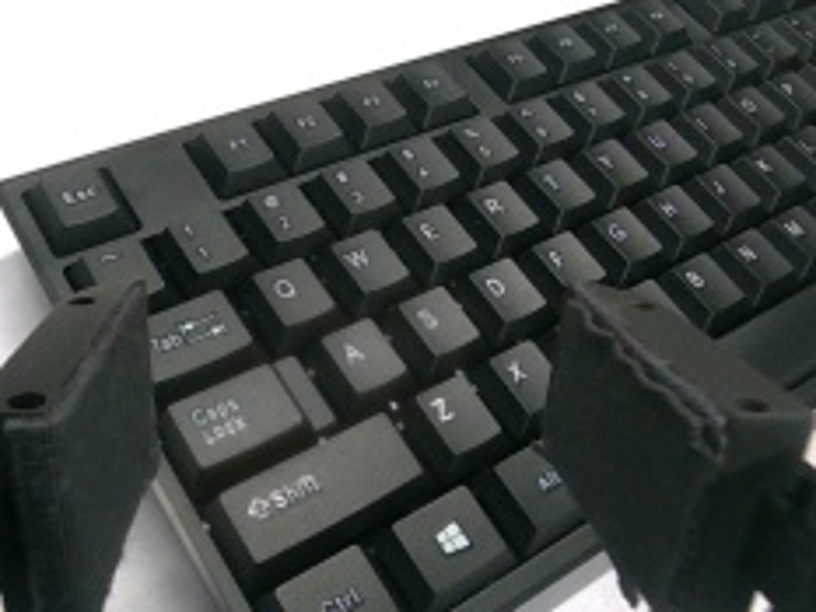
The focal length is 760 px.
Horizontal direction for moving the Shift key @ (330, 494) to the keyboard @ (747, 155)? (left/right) right
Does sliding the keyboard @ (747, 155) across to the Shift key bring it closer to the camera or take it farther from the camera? closer
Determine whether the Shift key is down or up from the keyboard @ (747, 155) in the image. down
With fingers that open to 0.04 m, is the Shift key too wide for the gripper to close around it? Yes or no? no
